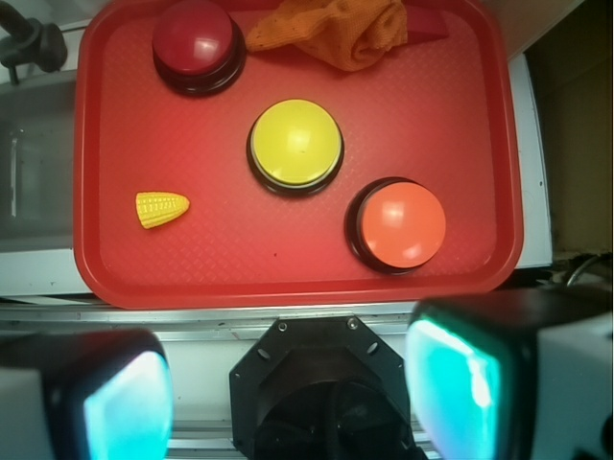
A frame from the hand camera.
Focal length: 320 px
- In image pixels, stepping by dx = x of the yellow button at [295, 144] minus x of the orange button at [401, 225] moves you which way, right or left?
A. right
B. left
- B. left
- From the camera's angle, does the orange button at [401, 225] head right if it's pushed away from the yellow button at [295, 144]?
A. no
B. yes
- B. yes
